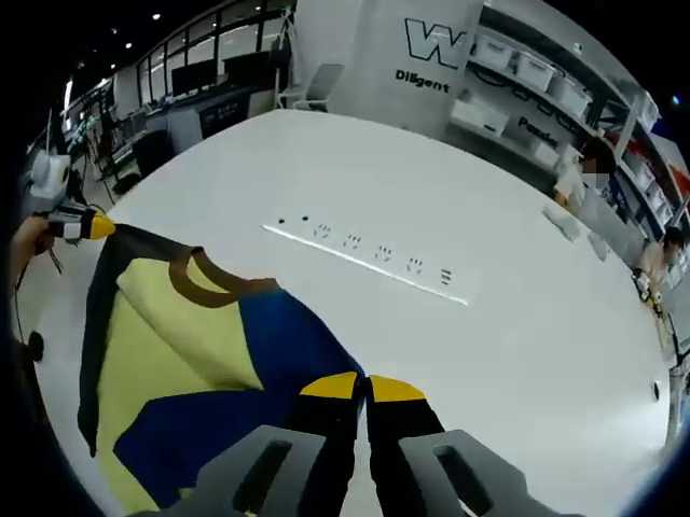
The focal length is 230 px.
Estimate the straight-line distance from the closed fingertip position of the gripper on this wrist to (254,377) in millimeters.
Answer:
104

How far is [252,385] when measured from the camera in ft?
0.508

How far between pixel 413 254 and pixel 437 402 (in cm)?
18.2

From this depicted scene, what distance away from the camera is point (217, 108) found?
4.176ft

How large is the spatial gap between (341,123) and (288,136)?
8.11 inches

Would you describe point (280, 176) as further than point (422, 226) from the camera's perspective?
Yes

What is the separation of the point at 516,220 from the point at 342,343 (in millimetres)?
454

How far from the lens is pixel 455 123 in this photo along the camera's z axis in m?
1.308

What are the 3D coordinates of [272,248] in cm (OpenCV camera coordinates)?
(-10.5, -2.7, 26.4)

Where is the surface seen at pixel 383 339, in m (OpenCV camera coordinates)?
(0.025, 0.068, 0.213)

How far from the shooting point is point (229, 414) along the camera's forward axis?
130 mm

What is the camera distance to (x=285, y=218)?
0.300 meters

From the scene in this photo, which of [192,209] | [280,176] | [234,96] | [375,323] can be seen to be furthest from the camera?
[234,96]

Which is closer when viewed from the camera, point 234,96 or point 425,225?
point 425,225

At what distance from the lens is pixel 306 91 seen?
1.569m

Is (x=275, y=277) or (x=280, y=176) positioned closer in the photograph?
(x=275, y=277)

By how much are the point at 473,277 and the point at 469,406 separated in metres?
0.170

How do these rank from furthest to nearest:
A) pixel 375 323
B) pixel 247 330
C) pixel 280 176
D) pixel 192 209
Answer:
pixel 280 176 → pixel 192 209 → pixel 375 323 → pixel 247 330

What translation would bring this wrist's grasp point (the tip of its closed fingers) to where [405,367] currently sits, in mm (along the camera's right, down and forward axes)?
(34, 37, 70)

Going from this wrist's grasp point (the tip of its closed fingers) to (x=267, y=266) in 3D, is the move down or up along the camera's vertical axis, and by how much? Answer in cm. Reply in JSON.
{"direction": "up", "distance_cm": 5.9}

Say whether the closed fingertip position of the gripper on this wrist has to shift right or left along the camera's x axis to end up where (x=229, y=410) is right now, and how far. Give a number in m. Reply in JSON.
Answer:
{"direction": "left", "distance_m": 0.112}

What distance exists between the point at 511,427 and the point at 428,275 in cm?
21.3

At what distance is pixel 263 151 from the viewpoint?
434 millimetres

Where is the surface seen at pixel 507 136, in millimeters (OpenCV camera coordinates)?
(1450, -1300, 1573)

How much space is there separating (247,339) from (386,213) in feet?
0.844

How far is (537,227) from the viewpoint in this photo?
412 mm

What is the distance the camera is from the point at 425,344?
0.704 ft
